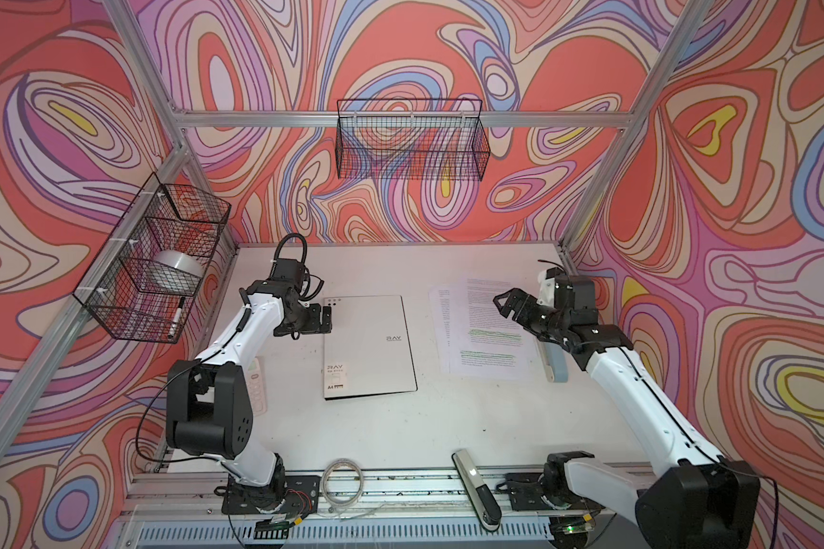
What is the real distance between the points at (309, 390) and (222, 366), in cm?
46.6
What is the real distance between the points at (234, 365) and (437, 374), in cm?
59.0
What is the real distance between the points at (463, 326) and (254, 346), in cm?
64.9
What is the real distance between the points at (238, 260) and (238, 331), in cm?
74.0
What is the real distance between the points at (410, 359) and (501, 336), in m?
0.276
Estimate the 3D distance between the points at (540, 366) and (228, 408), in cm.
80.0
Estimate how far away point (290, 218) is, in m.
1.196
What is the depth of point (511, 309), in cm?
73.9
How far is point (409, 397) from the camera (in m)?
0.891
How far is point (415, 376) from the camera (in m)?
0.921
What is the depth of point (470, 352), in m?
0.971
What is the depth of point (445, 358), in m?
0.960
